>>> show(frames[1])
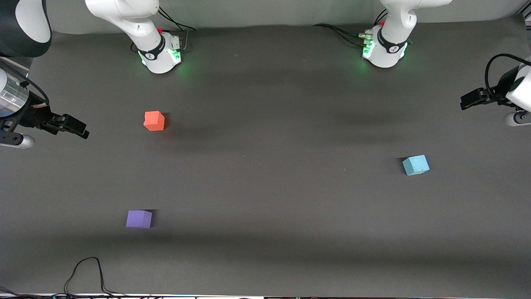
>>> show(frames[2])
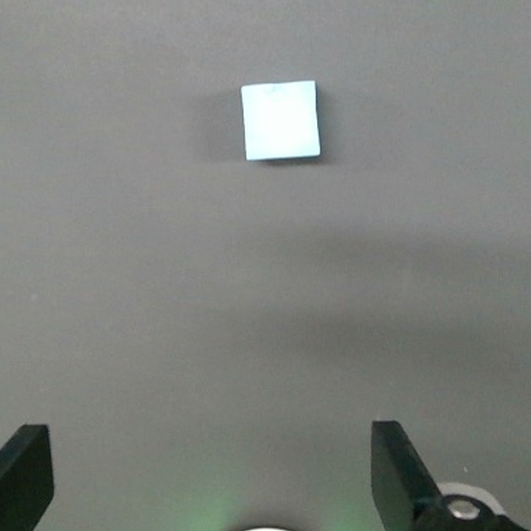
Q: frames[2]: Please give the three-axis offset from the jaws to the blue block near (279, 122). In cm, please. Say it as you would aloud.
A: Right by four centimetres, up by fourteen centimetres, forward by thirty centimetres.
